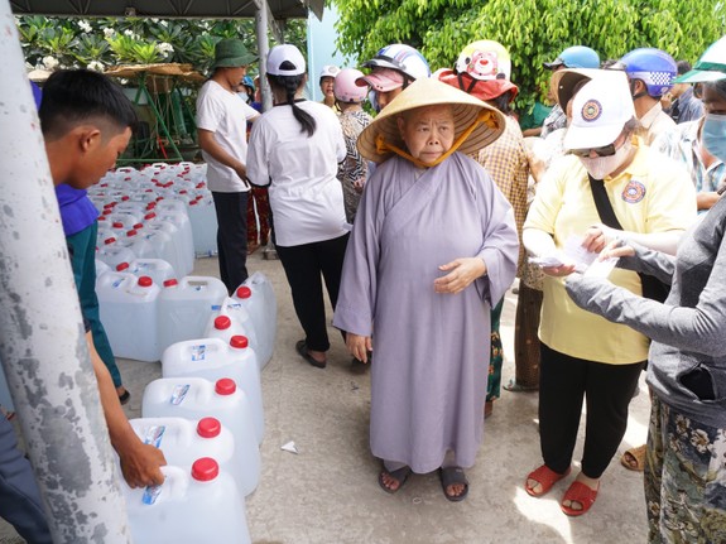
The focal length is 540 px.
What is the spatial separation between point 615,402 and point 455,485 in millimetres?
735

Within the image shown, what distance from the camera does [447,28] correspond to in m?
7.71

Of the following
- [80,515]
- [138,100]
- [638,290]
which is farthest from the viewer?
[138,100]

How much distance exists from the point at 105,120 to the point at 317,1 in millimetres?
5665

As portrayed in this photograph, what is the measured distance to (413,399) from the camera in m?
2.11

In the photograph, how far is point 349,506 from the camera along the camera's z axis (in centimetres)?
220

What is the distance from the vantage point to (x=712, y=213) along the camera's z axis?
4.10 feet

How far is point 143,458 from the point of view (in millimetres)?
1510

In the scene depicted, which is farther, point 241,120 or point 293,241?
point 241,120

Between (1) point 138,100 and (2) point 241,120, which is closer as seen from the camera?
(2) point 241,120

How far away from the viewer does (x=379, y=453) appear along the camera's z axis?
88.7 inches

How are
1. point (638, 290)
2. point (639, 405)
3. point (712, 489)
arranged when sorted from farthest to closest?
point (639, 405) → point (638, 290) → point (712, 489)

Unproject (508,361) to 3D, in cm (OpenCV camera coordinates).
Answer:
(91, 56, 333)

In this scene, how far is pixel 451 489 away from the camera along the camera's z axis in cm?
223

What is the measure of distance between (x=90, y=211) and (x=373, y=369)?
1308mm

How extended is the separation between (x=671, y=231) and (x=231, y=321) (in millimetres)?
1916

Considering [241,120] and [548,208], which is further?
[241,120]

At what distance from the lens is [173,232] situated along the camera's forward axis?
425cm

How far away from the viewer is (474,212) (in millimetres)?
1992

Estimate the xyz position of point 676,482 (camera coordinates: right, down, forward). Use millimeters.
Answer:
(842, 567, 1424)

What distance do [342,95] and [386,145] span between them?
5.76 ft

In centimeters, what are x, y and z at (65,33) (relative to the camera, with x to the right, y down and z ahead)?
(-739, -592, 1355)

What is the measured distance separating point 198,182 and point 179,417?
4197 millimetres
